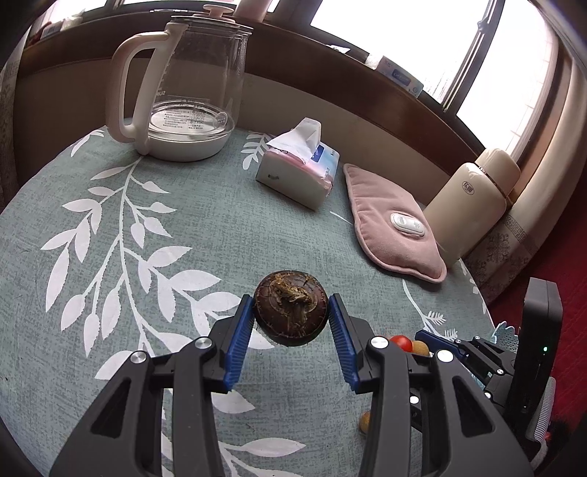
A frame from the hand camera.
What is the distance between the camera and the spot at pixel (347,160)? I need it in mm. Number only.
503
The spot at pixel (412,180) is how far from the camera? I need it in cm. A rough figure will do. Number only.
55
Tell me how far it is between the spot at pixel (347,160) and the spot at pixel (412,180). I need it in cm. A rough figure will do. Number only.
21
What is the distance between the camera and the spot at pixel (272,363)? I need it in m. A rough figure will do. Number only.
0.14
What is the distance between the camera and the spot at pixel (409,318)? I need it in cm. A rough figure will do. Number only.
22
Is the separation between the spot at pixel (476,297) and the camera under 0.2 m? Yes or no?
No
